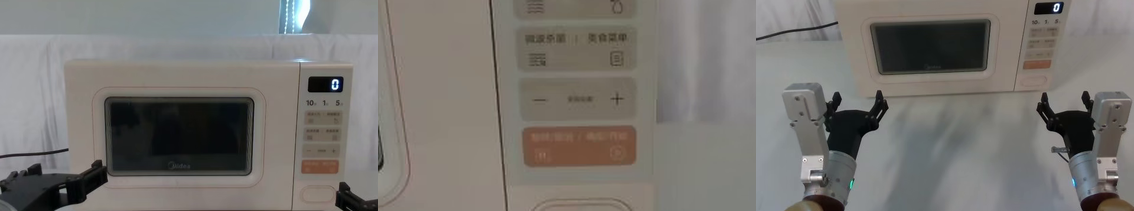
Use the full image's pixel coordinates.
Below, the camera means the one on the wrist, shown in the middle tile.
what length is the orange key at pixel (582, 148)
1: 14 cm
2: 9 cm
3: 6 cm
3
